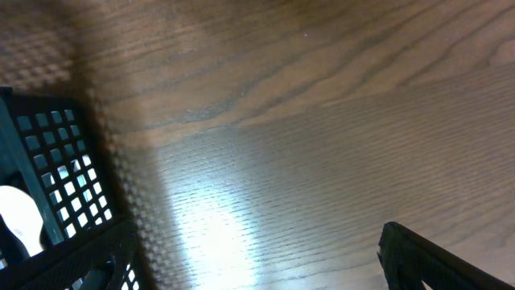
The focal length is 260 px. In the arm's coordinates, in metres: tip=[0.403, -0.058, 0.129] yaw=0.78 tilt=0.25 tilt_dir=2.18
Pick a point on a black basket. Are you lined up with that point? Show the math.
Black basket: pixel (52, 165)
Going straight down, the gripper lands at: (249, 154)
Gap right in the image ≈ -0.128 m
Gap up in the image ≈ 0.007 m, ignoring height (the point only appears below the landing spot because of the viewpoint)
Image right, in the arm's axes = (cos(yaw), sin(yaw)) = (cos(0.78), sin(0.78)) = (0.711, 0.703)
Image up, in the arm's axes = (-sin(yaw), cos(yaw)) = (-0.703, 0.711)
Move = gap right * image right + gap up * image up = -0.128 * (0.711, 0.703) + 0.007 * (-0.703, 0.711) = (-0.096, -0.085) m
New position = tip + move = (0.403, -0.058) + (-0.096, -0.085) = (0.307, -0.143) m
Distance to move = sqrt((-0.096)^2 + (-0.085)^2) = 0.128 m
Lined up (within 0.02 m)? 0.128 >= 0.02, so no
